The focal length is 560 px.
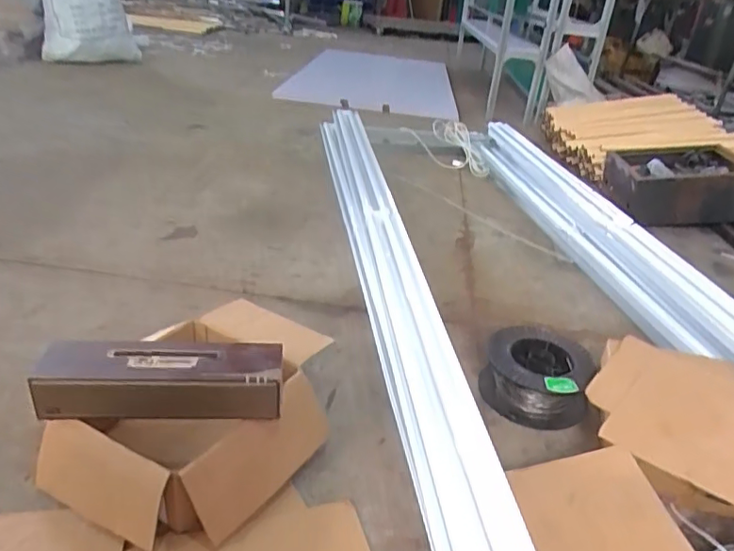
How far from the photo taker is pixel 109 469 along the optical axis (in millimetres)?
926

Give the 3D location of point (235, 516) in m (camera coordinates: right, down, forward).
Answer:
(-0.210, 0.384, 0.902)

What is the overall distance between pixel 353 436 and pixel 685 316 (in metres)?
1.019

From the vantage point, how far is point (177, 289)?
64.45 inches

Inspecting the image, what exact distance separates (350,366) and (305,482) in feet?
1.226

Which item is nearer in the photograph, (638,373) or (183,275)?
(638,373)

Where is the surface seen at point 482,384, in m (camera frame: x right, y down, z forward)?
(0.267, 0.251, 1.286)

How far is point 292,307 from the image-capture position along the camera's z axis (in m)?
1.537

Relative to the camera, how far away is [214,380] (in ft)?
3.033

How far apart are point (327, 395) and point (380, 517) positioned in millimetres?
300

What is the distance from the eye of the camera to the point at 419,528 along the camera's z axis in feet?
3.145

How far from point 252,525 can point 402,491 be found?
272 millimetres

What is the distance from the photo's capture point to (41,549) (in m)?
0.863

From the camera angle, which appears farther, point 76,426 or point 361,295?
point 361,295

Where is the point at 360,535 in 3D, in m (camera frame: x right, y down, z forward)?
(-0.010, 0.415, 0.899)

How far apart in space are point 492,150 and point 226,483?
2282mm

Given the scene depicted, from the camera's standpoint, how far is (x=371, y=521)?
965 millimetres

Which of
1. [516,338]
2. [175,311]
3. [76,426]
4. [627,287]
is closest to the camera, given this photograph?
[76,426]

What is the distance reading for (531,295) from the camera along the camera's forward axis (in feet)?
5.558

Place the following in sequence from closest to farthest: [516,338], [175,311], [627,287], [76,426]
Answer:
1. [76,426]
2. [516,338]
3. [175,311]
4. [627,287]

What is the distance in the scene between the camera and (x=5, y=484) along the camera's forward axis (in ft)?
3.302

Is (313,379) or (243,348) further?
(313,379)

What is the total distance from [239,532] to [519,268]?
1250 millimetres
